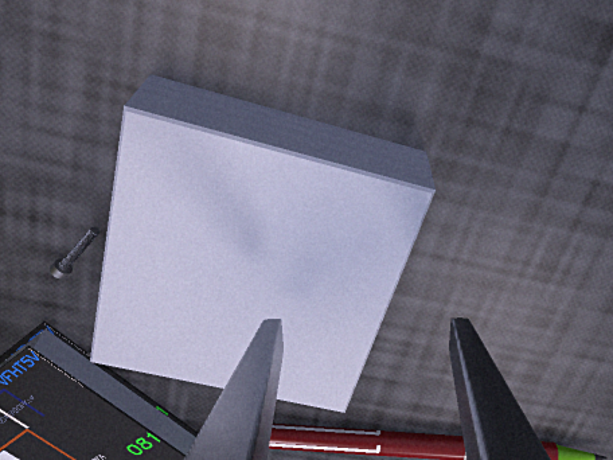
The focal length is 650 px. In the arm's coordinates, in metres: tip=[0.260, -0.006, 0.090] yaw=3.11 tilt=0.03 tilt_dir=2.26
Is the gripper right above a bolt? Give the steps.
Bolt: at (66, 264)
Spot straight below the gripper: (364, 287)
Error right in the image ≈ -0.089 m
Error up in the image ≈ -0.005 m (measured in the arm's xy plane; from this camera angle, the point appears above the landing spot)
Image right, in the arm's axes = (cos(yaw), sin(yaw)) = (cos(3.11), sin(3.11)) = (-1.000, 0.032)
Image up, in the arm's axes = (-sin(yaw), cos(yaw)) = (-0.032, -1.000)
Move = error right * image right + error up * image up = -0.089 * (-1.000, 0.032) + (-0.005) * (-0.032, -1.000) = (0.089, 0.002) m
Goal = tip + move = (0.260, -0.006) + (0.089, 0.002) = (0.349, -0.004) m
Length of the move = sqrt(0.089^2 + 0.002^2) = 0.089 m
Lined up (within 0.02 m)? 0.089 >= 0.02, so no
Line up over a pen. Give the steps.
Pen: at (390, 443)
Spot straight below the gripper: (364, 287)
Error right in the image ≈ 0.009 m
Error up in the image ≈ -0.083 m
Image right, in the arm's axes = (cos(yaw), sin(yaw)) = (cos(3.11), sin(3.11)) = (-1.000, 0.032)
Image up, in the arm's axes = (-sin(yaw), cos(yaw)) = (-0.032, -1.000)
Move = error right * image right + error up * image up = 0.009 * (-1.000, 0.032) + (-0.083) * (-0.032, -1.000) = (-0.006, 0.083) m
Goal = tip + move = (0.260, -0.006) + (-0.006, 0.083) = (0.254, 0.077) m
Length of the move = sqrt((-0.006)^2 + 0.083^2) = 0.083 m
Lined up already (within 0.02 m)? 0.083 >= 0.02, so no
